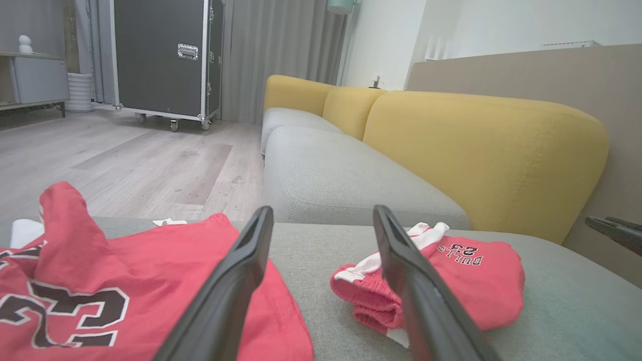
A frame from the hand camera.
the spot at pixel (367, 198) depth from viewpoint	26.2in
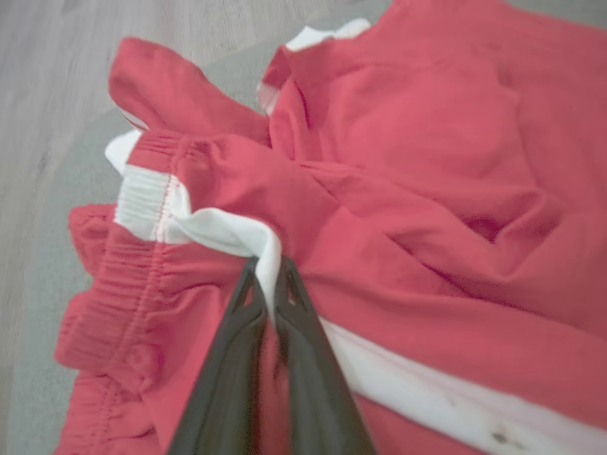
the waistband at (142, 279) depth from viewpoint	3.8in
